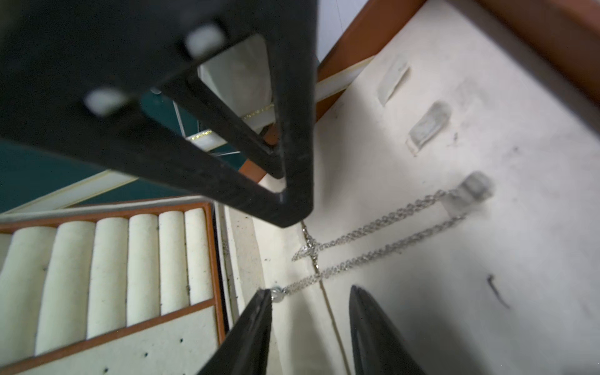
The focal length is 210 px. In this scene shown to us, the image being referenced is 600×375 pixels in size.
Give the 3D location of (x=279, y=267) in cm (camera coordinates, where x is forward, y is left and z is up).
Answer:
(13.3, 1.7, -5.0)

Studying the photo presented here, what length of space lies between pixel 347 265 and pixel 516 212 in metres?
0.07

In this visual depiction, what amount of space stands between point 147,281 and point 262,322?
76mm

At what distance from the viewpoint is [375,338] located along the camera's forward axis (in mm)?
66

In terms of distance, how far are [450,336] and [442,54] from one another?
92 millimetres

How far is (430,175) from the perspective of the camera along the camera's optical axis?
0.08 metres

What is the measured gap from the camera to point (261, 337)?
0.260 feet

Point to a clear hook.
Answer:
(471, 191)

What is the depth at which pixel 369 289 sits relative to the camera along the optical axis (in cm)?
9.3

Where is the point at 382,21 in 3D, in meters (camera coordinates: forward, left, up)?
(0.086, -0.031, 0.062)

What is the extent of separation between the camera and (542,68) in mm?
59

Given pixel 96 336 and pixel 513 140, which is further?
pixel 96 336

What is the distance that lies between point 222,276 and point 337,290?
7.0cm

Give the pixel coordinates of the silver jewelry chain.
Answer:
[373,227]

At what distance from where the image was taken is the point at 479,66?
0.07m

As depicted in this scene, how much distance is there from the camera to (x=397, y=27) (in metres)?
0.09

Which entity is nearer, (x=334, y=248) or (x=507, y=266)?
(x=507, y=266)

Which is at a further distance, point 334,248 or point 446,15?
point 334,248

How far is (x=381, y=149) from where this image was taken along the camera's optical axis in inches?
3.63
